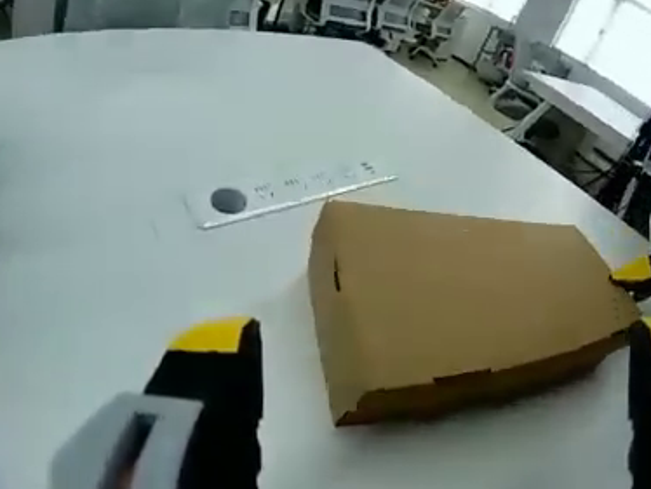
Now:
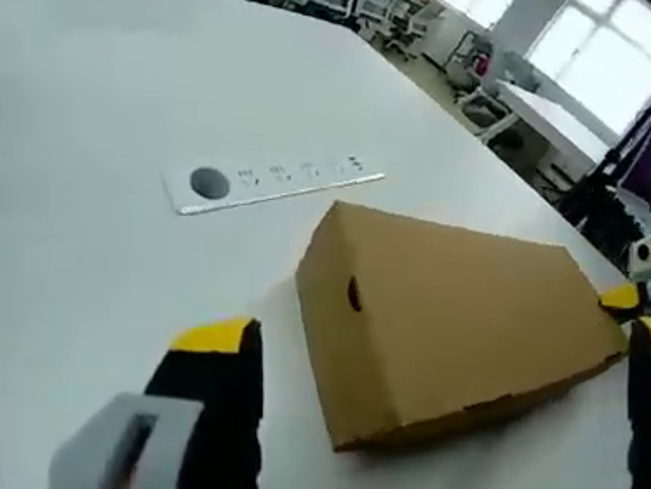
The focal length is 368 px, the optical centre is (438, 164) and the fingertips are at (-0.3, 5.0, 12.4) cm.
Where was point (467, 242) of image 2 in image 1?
[471, 227]
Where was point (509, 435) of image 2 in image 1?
[515, 410]
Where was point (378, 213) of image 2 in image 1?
[374, 208]
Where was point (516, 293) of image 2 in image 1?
[519, 272]
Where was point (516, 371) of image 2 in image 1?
[504, 346]
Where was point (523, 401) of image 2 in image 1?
[515, 376]
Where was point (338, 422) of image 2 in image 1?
[341, 399]
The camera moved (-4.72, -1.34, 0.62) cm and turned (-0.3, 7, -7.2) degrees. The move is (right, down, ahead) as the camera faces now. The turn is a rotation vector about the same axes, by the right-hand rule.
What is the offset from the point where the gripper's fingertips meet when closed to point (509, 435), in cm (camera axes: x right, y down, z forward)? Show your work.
Match in image 1: (515, 410)
Lens distortion: too large to triangulate
Estimated depth: about 25.0 cm
Right of the camera: about 6.1 cm
Down from the camera: about 23.5 cm
From the fingertips = (right, down, depth) - fingertips = (6.1, 23.5, 25.0) - (-0.3, 5.0, 12.4) = (6.4, 18.5, 12.6) cm
Between the fingers? no
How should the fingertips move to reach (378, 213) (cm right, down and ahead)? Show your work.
Match in image 1: (374, 208)
Lens distortion: small
With the camera's turn undone = (374, 208) rotated by (0.3, -7, 7.2) degrees = (321, 196)
Disparity in x = 321 - 378 = -57 px
Pixels from centre = 321 - 438 = -117 px
Depth = (focal length * move right - pixels from centre * move ahead) / disparity = (368 * (-4.72) - (-117) * 0.62) / (-57) = (-1736.96 - (-72.54)) / (-57) = -1664.42 / (-57) = 29.2 cm
Right of the camera = (x - centre x) * depth / focal length = (378 - 438) * 29.2 / 368 = -4.8 cm
Down from the camera = (y - centre y) * depth / focal length = (213 - 164) * 29.2 / 368 = 3.9 cm
From the fingertips = (right, down, depth) - fingertips = (-4.8, 3.9, 29.2) - (-0.3, 5.0, 12.4) = (-4.5, -1.1, 16.8) cm
Between the fingers? no
